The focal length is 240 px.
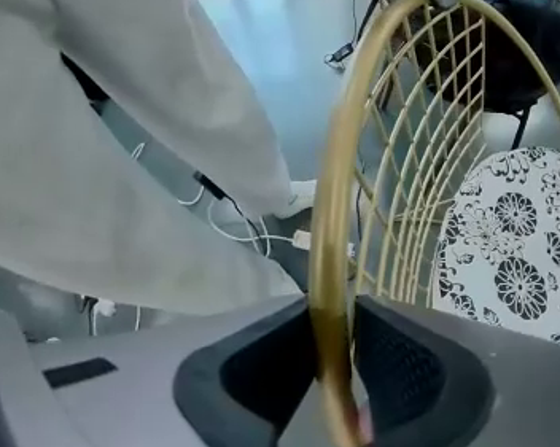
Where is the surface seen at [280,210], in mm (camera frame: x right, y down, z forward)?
(2, -41, 806)

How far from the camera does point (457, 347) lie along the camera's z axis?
0.185ft

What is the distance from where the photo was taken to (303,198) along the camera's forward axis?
83.6 centimetres

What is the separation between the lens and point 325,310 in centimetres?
10.0

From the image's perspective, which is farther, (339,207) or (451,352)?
(339,207)

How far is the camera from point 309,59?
116.3cm

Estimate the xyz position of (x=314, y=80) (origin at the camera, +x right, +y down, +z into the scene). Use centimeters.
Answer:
(15.1, -73.6, 109.6)

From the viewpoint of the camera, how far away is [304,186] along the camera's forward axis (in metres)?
0.848

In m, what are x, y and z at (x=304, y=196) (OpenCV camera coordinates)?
(0.084, -0.093, 0.835)

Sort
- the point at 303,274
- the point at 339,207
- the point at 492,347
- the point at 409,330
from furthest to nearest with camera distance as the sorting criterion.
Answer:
the point at 303,274 > the point at 339,207 > the point at 409,330 > the point at 492,347

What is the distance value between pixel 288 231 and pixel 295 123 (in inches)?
20.01

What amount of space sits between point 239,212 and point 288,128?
43.5 centimetres

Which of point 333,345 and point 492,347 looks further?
point 333,345

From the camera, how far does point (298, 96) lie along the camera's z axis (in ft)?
3.563

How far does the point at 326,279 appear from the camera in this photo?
0.099 metres

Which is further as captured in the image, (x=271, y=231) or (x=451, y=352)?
(x=271, y=231)

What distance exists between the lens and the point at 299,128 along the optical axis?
1016mm

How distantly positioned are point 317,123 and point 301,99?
18.9cm

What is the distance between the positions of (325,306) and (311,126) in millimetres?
1017

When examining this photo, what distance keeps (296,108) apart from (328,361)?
1.130 metres

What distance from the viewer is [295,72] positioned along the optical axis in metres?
1.155

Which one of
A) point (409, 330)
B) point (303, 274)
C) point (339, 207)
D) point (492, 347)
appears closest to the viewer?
point (492, 347)

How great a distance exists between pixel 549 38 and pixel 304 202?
787mm
